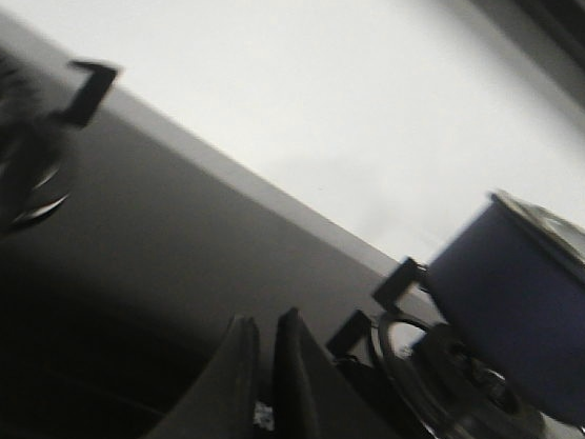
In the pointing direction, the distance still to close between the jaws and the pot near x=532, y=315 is 0.189m.
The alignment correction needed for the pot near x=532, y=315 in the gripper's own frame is 0.171m right and 0.111m down.
